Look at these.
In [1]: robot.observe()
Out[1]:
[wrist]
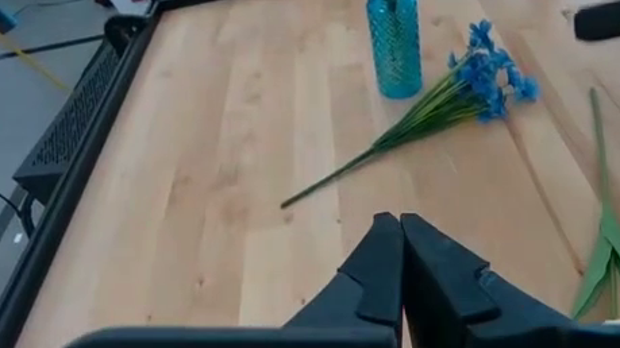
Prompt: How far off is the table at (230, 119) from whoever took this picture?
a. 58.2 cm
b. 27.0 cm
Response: a

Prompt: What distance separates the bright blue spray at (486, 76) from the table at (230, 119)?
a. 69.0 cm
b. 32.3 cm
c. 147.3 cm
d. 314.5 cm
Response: b

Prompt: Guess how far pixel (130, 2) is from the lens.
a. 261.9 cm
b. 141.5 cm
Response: a

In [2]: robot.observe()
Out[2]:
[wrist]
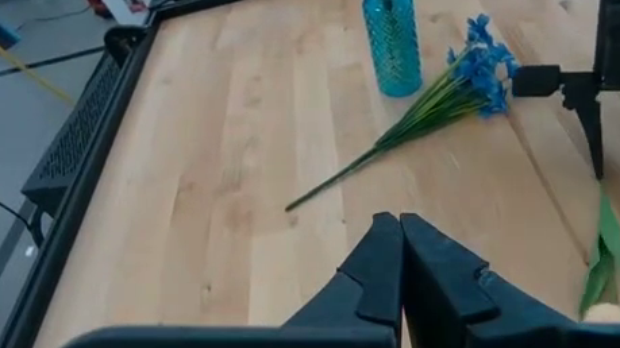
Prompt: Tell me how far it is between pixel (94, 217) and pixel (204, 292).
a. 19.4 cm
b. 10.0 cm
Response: a

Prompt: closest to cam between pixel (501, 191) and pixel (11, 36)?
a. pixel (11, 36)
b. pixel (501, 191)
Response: b

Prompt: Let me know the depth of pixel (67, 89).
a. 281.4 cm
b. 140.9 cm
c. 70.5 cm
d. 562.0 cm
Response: a

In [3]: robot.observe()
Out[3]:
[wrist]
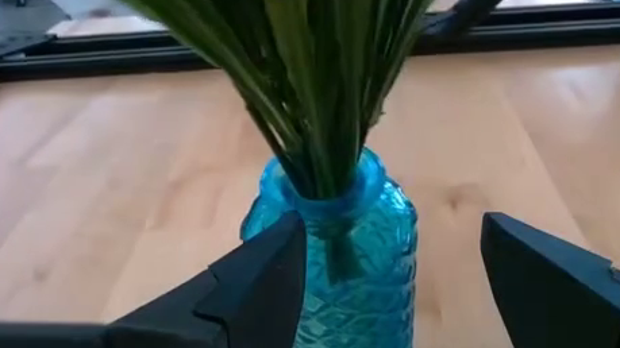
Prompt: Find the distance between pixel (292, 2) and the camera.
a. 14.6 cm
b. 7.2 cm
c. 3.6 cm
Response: b

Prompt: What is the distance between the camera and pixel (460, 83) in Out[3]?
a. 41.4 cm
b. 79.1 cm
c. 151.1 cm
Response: a

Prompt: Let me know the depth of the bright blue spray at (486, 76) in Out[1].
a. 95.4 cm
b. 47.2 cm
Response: b

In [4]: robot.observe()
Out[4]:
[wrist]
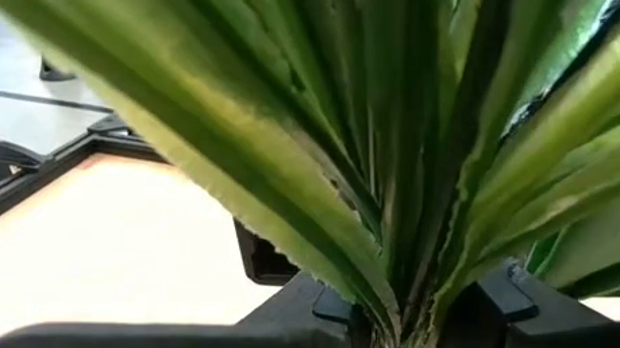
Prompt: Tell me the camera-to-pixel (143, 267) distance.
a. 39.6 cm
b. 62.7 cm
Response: a

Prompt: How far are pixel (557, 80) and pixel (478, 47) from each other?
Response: 1.3 cm.

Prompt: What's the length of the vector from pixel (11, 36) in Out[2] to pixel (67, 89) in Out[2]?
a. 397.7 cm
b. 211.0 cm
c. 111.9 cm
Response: c

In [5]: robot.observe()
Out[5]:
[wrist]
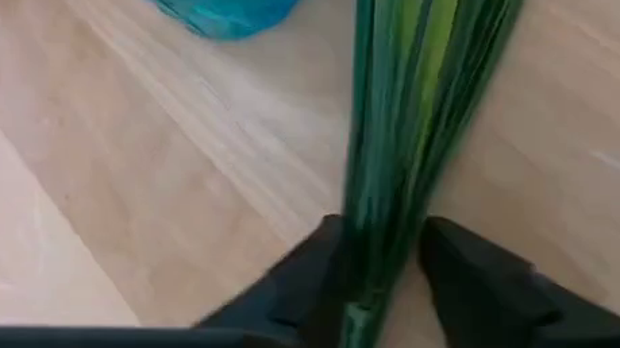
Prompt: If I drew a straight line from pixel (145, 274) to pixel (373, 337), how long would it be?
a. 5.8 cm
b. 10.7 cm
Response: a

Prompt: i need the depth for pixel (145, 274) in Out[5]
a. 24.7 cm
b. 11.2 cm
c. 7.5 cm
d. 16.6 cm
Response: b

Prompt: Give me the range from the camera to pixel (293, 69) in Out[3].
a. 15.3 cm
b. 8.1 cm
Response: b

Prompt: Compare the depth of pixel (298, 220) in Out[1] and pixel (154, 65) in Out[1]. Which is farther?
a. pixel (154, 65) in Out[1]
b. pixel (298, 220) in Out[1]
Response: a

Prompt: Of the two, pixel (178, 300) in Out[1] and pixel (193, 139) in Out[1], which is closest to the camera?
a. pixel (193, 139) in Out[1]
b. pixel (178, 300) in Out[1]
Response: b

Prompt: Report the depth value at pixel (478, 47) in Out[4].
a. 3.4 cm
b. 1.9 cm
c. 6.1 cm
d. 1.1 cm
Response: c

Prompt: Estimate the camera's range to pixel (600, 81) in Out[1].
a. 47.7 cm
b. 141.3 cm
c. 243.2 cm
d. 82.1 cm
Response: a

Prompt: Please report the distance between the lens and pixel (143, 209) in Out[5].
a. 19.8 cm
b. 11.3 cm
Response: b

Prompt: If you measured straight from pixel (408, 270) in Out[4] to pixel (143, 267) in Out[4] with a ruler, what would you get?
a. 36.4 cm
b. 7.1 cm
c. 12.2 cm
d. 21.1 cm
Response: a

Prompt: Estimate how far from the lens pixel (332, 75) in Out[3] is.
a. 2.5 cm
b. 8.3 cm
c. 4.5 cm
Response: b

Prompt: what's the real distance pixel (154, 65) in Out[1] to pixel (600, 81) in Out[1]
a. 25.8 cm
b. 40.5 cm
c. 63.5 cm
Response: c

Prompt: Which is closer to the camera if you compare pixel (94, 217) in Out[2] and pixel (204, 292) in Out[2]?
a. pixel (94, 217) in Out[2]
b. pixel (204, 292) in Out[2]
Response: b

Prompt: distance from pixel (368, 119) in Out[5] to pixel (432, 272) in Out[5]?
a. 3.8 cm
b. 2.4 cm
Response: a

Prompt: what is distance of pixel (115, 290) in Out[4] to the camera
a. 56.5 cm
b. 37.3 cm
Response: b

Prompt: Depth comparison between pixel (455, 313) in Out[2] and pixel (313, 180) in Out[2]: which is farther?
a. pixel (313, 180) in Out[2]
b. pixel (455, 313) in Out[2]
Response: a

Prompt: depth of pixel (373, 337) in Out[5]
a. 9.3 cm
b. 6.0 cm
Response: a

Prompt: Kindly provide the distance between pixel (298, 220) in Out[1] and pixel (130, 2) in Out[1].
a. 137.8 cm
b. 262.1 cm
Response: b

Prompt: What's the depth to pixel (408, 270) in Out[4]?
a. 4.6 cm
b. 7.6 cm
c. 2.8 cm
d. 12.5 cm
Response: b

